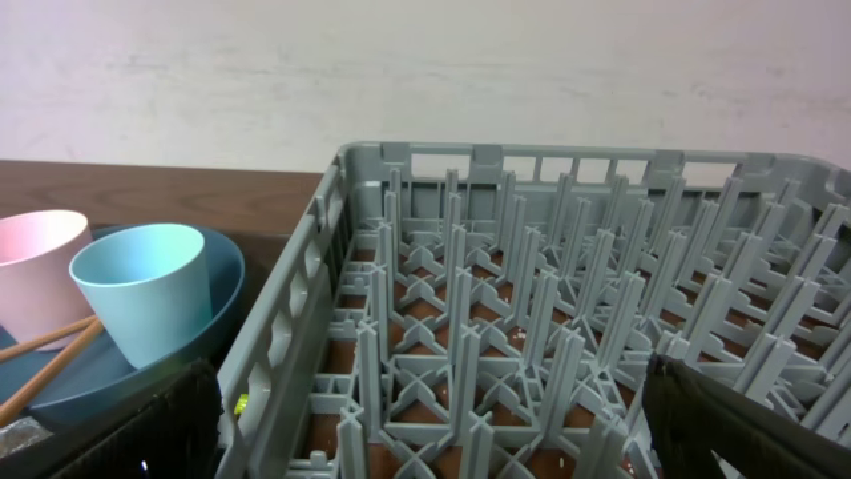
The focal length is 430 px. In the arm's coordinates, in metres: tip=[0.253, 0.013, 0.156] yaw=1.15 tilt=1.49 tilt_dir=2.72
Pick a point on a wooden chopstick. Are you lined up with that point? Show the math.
Wooden chopstick: pixel (28, 390)
Spot straight below the gripper: below the image
Error right in the image ≈ -0.217 m
Error up in the image ≈ 0.097 m
Image right, in the arm's axes = (cos(yaw), sin(yaw)) = (cos(1.15), sin(1.15)) = (0.408, 0.913)
Image up, in the arm's axes = (-sin(yaw), cos(yaw)) = (-0.913, 0.408)
Move = error right × image right + error up × image up = -0.217 × (0.408, 0.913) + 0.097 × (-0.913, 0.408) = (-0.177, -0.159) m
Target = tip + move = (0.253, 0.013) + (-0.177, -0.159) = (0.076, -0.146) m
Length of the move = √((-0.177)² + (-0.159)²) = 0.238 m
Lined up (within 0.02 m)? 0.238 ≥ 0.02, so no
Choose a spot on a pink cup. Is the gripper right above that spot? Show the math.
Pink cup: pixel (45, 237)
Spot straight below the gripper: below the image
Error right in the image ≈ -0.276 m
Error up in the image ≈ 0.202 m
Image right, in the arm's axes = (cos(yaw), sin(yaw)) = (cos(1.15), sin(1.15)) = (0.408, 0.913)
Image up, in the arm's axes = (-sin(yaw), cos(yaw)) = (-0.913, 0.408)
Move = error right × image right + error up × image up = -0.276 × (0.408, 0.913) + 0.202 × (-0.913, 0.408) = (-0.297, -0.170) m
Target = tip + move = (0.253, 0.013) + (-0.297, -0.170) = (-0.044, -0.157) m
Length of the move = √((-0.297)² + (-0.170)²) = 0.342 m
Lined up (within 0.02 m)? 0.342 ≥ 0.02, so no
